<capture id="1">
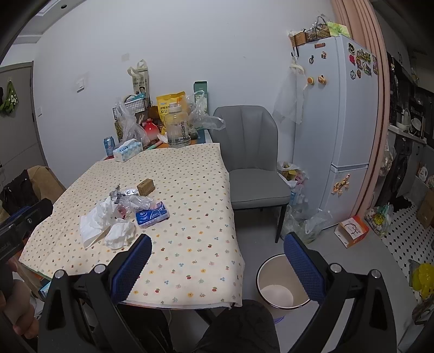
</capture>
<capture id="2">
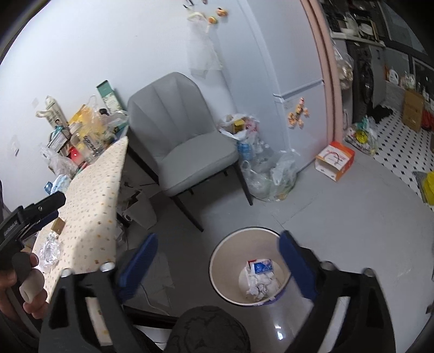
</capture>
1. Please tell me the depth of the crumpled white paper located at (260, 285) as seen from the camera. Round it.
0.55 m.
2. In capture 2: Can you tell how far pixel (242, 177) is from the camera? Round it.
0.90 m.
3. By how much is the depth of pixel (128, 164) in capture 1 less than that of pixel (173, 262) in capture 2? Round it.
0.31 m.
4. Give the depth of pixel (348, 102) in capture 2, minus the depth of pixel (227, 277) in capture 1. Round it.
0.63 m.
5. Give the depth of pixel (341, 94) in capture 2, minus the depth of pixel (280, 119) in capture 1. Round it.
-0.49 m.
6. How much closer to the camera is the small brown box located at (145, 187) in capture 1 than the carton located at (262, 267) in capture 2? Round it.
0.16 m.
